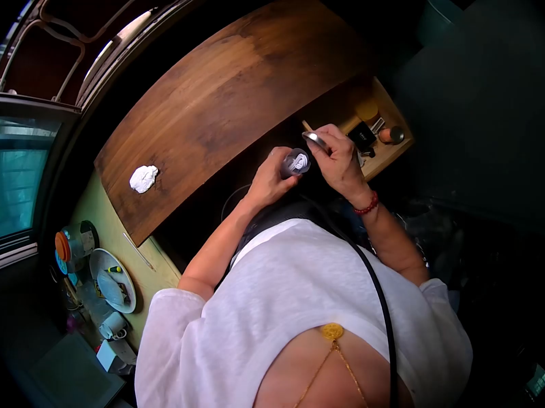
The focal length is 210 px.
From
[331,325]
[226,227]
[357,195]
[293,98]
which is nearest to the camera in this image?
[331,325]

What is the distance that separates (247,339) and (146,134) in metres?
0.562

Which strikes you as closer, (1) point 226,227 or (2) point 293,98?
(1) point 226,227

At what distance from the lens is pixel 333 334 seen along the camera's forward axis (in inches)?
6.57

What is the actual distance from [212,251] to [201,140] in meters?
0.273

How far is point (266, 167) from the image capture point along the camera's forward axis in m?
0.388

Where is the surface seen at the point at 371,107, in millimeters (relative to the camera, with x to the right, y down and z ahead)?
(297, -292, 532)

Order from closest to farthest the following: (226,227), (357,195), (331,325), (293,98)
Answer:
(331,325) < (357,195) < (226,227) < (293,98)

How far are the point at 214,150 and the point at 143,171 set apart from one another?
0.225 meters

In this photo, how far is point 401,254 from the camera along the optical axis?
30.3 cm

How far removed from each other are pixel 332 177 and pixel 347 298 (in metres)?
0.173

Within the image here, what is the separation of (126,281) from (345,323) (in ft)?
2.886

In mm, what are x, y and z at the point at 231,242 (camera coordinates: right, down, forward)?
(-76, 70, 375)

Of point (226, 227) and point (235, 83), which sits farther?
point (235, 83)

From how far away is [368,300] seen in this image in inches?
7.51

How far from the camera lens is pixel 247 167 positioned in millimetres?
656

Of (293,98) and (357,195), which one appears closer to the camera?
(357,195)

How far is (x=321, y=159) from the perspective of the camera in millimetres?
304

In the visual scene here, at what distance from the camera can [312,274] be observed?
216mm

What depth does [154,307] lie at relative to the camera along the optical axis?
0.235 m

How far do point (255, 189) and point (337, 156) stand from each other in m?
0.164

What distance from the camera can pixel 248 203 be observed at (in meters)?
0.383

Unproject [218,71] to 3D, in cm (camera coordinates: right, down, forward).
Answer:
(-14.2, -33.9, 44.7)
